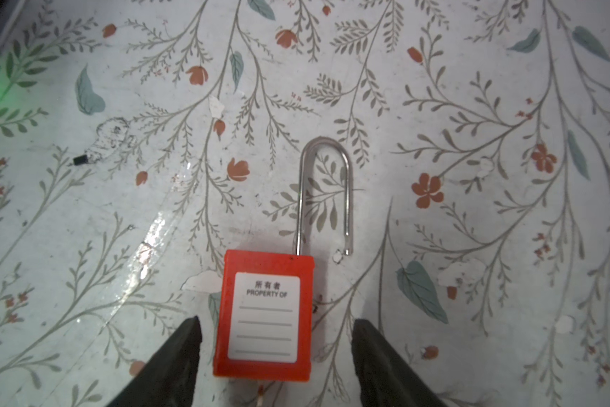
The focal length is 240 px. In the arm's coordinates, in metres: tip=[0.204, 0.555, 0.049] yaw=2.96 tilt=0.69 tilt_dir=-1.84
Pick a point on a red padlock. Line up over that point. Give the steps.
Red padlock: pixel (266, 295)
Going straight down, the gripper lands at: (274, 330)
Error right in the picture ≈ -0.002 m
Error up in the picture ≈ 0.013 m
Picture right, in the arm's axes = (cos(yaw), sin(yaw)) = (cos(2.96), sin(2.96)) = (-0.984, 0.181)
Picture up, in the arm's axes = (-sin(yaw), cos(yaw)) = (-0.181, -0.984)
Move = error right × picture right + error up × picture up = -0.002 × (-0.984, 0.181) + 0.013 × (-0.181, -0.984) = (0.000, -0.013) m
Goal = tip + move = (0.204, 0.555) + (0.000, -0.013) = (0.204, 0.542) m
Distance to move = √(0.000² + (-0.013)²) = 0.013 m
Lined up before the move (within 0.02 m)? 0.013 < 0.02, so yes
